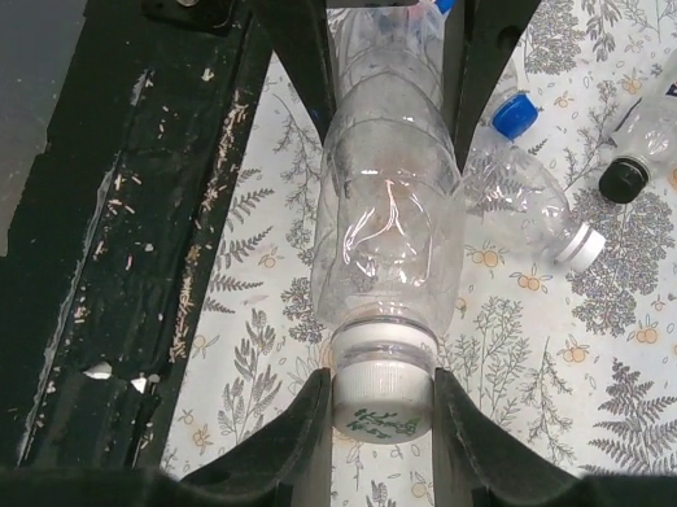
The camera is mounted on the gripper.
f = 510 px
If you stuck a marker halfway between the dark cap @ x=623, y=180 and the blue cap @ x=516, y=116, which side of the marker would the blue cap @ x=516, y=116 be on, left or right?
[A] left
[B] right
[A] left
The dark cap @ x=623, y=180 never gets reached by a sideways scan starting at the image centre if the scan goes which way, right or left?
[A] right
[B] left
[B] left
